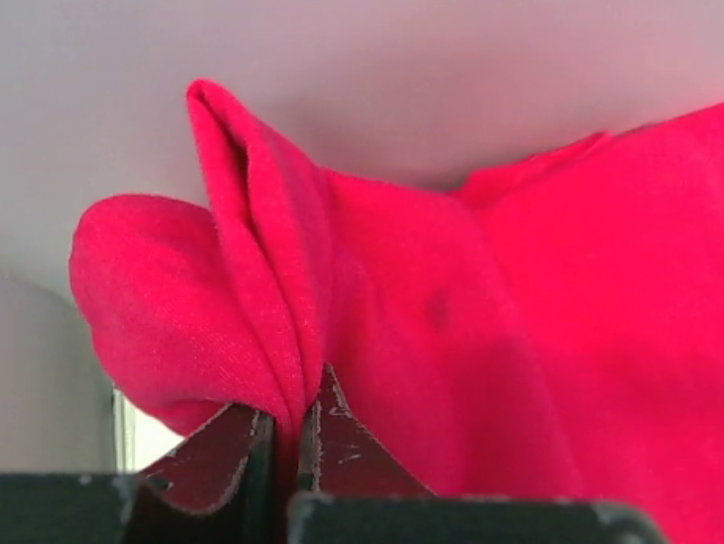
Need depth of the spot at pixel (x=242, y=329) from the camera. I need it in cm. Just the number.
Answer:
11.1
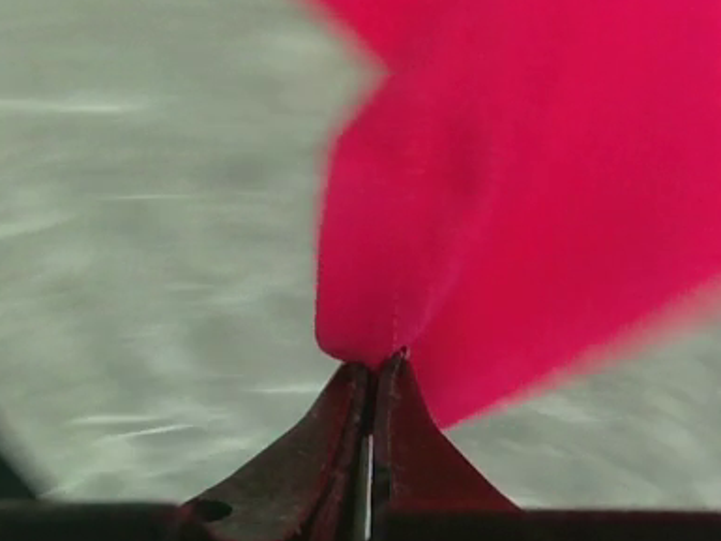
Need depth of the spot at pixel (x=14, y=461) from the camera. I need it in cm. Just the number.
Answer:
23.9
